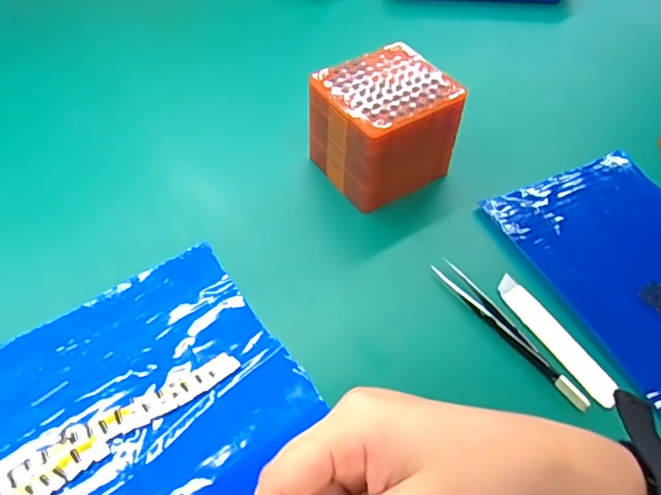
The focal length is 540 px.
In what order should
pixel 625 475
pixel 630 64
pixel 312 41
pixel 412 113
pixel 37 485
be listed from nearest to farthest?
pixel 625 475 → pixel 37 485 → pixel 412 113 → pixel 630 64 → pixel 312 41

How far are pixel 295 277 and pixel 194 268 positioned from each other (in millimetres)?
73

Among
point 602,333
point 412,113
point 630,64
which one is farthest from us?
point 630,64

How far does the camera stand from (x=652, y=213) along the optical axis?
41.4 cm

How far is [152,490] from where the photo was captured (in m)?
0.298

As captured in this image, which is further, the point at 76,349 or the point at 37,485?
the point at 76,349

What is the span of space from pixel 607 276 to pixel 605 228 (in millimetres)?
47

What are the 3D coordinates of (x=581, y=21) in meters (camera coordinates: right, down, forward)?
(0.275, -0.247, 0.591)

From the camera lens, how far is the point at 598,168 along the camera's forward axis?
44.5cm

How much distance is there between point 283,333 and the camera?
35.3 cm

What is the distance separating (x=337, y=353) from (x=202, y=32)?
410 mm

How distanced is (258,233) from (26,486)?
212mm

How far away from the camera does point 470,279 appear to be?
1.232 ft

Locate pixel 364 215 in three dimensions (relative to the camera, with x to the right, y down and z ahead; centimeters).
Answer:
(2.6, -2.5, 41.9)

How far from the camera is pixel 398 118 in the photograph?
37.7cm

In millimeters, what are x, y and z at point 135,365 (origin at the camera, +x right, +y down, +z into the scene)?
(-124, 75, 342)

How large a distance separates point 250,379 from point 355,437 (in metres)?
0.155

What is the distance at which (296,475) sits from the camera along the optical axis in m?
0.192

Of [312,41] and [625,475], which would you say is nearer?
[625,475]

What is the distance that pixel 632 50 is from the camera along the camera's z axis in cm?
52.7

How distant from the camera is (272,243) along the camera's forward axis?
40.1 centimetres

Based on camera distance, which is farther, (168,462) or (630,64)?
(630,64)

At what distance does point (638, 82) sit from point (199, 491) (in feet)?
1.617
